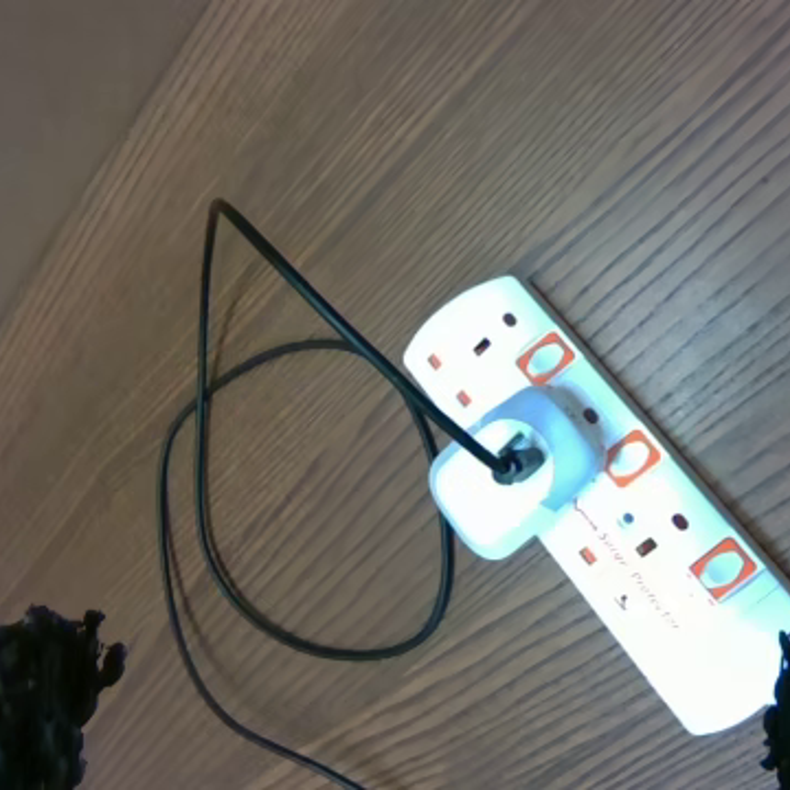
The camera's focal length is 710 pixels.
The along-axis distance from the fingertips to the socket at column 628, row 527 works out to 17 centimeters.
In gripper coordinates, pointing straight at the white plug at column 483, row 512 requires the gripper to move down.
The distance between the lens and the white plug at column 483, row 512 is 28 centimeters.
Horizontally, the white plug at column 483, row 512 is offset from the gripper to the right.
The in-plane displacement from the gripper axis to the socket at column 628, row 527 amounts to 7 centimeters right and 10 centimeters down.
